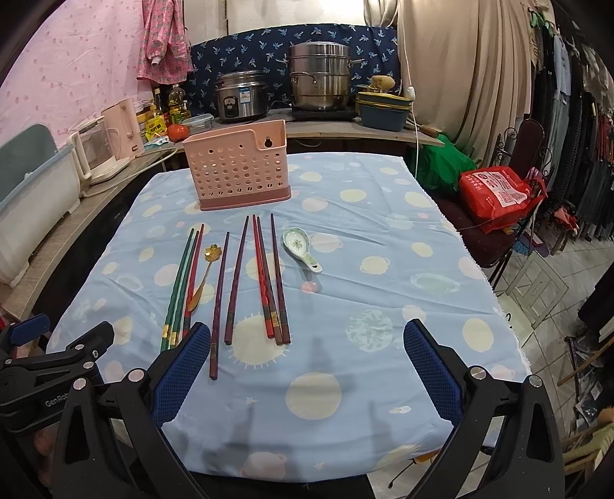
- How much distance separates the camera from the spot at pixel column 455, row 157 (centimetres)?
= 90.2
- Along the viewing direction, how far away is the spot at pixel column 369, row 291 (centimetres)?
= 28.1
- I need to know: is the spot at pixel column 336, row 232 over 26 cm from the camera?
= yep
